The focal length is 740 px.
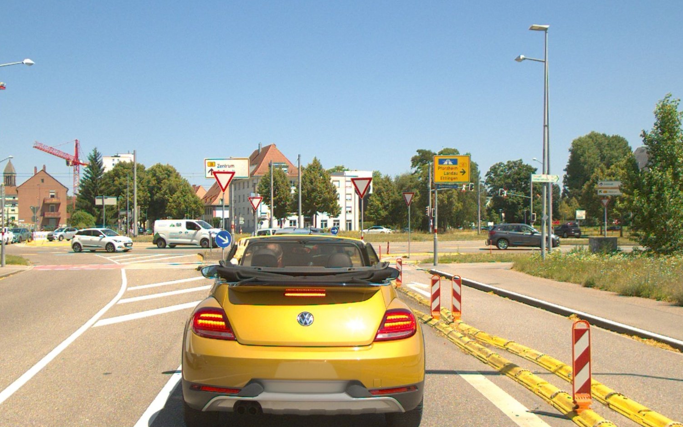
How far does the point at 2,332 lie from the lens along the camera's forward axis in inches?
439

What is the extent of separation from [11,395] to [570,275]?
1604 centimetres

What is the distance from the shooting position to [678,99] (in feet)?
92.7

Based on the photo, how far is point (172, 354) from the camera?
28.8ft

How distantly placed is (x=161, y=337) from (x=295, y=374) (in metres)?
5.97

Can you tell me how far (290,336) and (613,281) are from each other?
13.8 m

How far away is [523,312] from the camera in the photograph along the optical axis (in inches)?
548

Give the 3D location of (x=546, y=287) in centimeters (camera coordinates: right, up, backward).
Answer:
(498, -171, -1806)

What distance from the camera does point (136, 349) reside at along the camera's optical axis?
9.20 meters

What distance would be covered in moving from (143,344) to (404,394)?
18.6ft

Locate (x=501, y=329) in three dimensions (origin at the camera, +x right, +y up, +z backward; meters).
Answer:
(2.49, -1.72, -11.54)

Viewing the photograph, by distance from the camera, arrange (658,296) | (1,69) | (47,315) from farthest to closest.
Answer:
1. (1,69)
2. (658,296)
3. (47,315)

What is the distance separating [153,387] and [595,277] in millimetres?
13665

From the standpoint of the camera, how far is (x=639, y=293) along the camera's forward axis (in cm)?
1589

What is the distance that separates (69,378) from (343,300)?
12.8 ft

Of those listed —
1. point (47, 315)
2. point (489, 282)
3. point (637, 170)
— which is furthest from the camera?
point (637, 170)

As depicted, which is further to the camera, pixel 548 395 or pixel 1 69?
pixel 1 69

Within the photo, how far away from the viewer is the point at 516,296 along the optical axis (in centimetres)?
1680

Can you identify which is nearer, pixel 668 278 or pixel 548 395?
pixel 548 395

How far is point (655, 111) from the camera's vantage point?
95.5 ft

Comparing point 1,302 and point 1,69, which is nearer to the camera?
point 1,302

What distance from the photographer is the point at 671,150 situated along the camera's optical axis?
28.9m

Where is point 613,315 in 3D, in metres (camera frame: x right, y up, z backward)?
(4.60, -1.64, -12.63)
